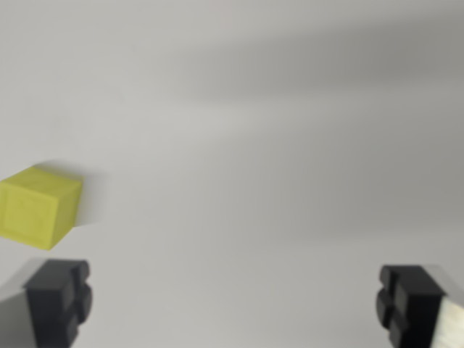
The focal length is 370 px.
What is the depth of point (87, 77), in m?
0.348
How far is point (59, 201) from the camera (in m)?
0.331
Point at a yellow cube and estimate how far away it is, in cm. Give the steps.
Position in the image: (39, 199)
Edge pixels: (25, 243), (46, 171)
Span in the image = √((46 − 25)² + (243 − 171)²) = 75 px
Actual span ≈ 7.2 cm
Depth = focal length × actual span ÷ span in the image = 370 × 7.2 ÷ 75 = 35.5 cm
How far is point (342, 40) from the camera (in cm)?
33.4
